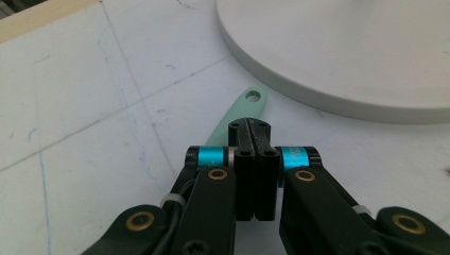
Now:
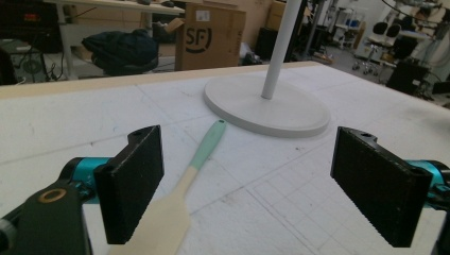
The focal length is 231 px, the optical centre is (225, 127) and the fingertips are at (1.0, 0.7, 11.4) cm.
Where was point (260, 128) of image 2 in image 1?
[338, 103]
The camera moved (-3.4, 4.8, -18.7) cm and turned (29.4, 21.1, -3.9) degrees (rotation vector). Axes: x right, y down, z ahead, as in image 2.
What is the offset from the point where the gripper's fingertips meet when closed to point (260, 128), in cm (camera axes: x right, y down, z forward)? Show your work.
Same point in image 1: (338, 103)
Lens distortion: small
Without the rotation = (338, 103) rotated by (-29.4, -21.1, 3.9) degrees = (246, 230)
Parallax in y = 230 - 128 = 102 px
Pixels from centre = 230 - 127 = 103 px
Depth = (focal length * move down - pixels from centre * move ahead) / parallax = (231 * 4.8 - 103 * (-18.7)) / 102 = (1108.8 - (-1926.1)) / 102 = 3034.9 / 102 = 29.8 cm
Right of the camera = (x - centre x) * depth / focal length = (260 - 225) * 29.8 / 231 = 4.5 cm
Down from the camera = (y - centre y) * depth / focal length = (128 - 127) * 29.8 / 231 = 0.1 cm
From the fingertips = (right, down, depth) - fingertips = (4.5, 0.1, 29.8) - (1.0, 0.7, 11.4) = (3.5, -0.6, 18.4) cm
Between the fingers? no
